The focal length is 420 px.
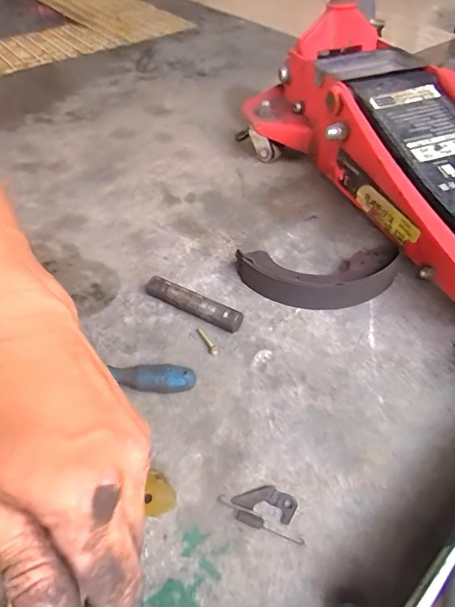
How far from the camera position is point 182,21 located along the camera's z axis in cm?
131.3

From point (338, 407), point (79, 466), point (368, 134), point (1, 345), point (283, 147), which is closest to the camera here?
point (79, 466)

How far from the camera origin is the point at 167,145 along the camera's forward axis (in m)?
0.80

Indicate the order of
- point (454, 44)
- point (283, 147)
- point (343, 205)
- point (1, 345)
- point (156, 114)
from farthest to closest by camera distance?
point (454, 44)
point (156, 114)
point (283, 147)
point (343, 205)
point (1, 345)

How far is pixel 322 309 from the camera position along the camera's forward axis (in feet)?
1.66

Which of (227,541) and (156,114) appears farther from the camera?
(156,114)

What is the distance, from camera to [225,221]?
0.63 m

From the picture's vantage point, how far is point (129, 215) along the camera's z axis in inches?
25.73

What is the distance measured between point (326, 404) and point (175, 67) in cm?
97.1

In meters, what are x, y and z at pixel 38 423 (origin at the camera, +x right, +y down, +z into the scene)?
(-0.069, 0.044, 0.155)

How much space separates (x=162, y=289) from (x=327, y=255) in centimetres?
22.8

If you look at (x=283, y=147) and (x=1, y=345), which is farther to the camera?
(x=283, y=147)

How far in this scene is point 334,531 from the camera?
35.0 centimetres

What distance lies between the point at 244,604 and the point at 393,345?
0.947ft

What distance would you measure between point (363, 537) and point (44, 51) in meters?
1.36

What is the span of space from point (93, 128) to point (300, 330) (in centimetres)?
64.6

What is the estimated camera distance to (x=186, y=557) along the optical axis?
1.123 ft

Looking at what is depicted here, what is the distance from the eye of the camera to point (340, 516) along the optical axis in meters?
0.36

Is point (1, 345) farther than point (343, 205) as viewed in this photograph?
No

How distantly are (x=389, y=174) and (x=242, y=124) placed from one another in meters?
0.40

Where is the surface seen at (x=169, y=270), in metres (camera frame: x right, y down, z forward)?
(-0.077, -0.043, 0.565)

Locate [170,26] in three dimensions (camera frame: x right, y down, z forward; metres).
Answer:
(-0.174, -0.849, 1.301)

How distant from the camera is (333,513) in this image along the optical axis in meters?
0.36
